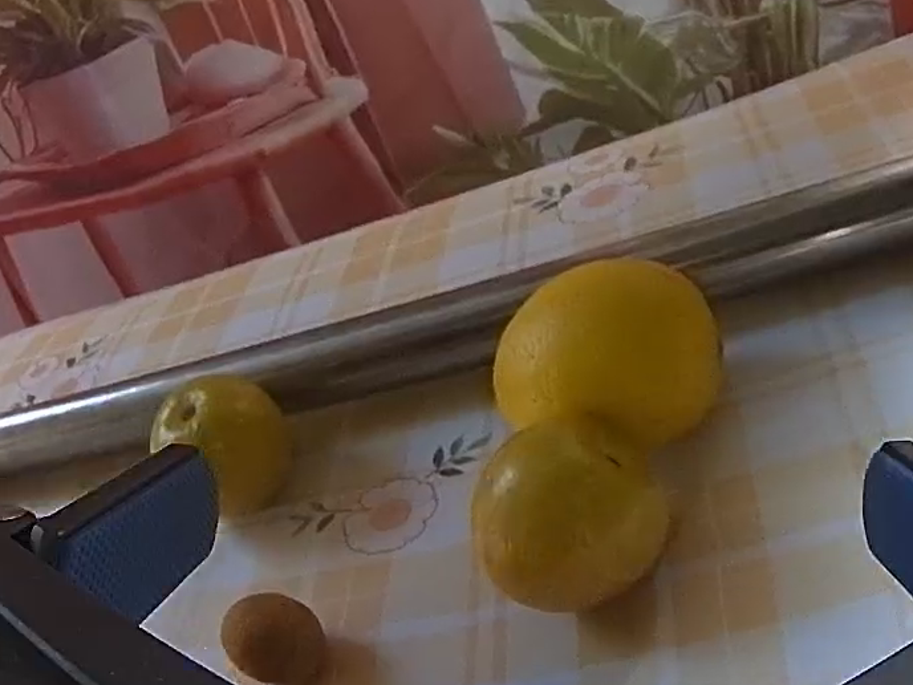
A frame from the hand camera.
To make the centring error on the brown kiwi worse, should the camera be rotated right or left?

Right

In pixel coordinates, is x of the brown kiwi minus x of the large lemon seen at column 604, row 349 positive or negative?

Negative

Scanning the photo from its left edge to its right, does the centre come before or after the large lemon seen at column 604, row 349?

Before

